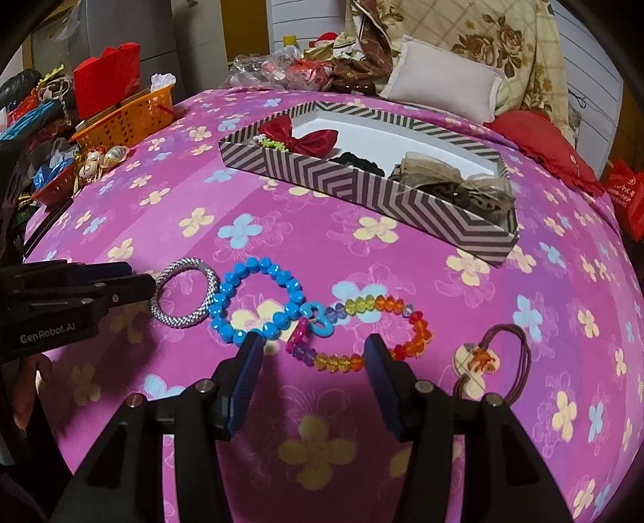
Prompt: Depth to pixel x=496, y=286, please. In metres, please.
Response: 0.16 m

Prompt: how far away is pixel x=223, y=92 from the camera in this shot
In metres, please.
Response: 0.68 m

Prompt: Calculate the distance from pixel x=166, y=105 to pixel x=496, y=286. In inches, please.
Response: 31 in

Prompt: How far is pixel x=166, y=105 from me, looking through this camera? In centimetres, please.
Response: 46 cm

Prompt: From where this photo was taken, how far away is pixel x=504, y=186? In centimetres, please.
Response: 17 cm

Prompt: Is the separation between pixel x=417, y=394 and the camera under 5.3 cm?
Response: nope

